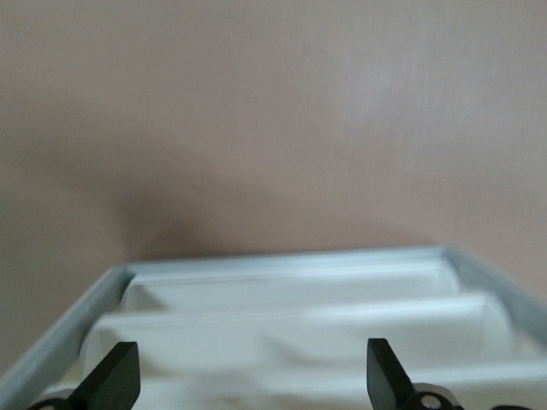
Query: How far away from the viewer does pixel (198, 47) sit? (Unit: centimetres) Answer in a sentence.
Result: The camera depth at pixel (198, 47) is 28.9 cm.
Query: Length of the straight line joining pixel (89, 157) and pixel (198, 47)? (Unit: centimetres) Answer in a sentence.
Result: The direct distance between pixel (89, 157) and pixel (198, 47) works out to 12.1 cm.
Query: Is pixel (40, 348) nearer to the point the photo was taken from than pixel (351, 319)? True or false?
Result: true
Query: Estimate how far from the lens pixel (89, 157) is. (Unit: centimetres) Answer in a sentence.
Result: The camera depth at pixel (89, 157) is 30.7 cm.
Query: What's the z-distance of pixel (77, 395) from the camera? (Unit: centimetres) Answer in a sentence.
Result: Seen from the camera, pixel (77, 395) lies at a depth of 11.5 cm.
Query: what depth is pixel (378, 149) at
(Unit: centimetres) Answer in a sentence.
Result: Along the camera's viewing axis, pixel (378, 149) is 30.9 cm out.
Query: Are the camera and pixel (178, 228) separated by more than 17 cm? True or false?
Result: true
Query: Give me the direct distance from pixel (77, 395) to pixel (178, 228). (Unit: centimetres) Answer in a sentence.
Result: The Euclidean distance from pixel (77, 395) to pixel (178, 228) measures 21.0 cm.
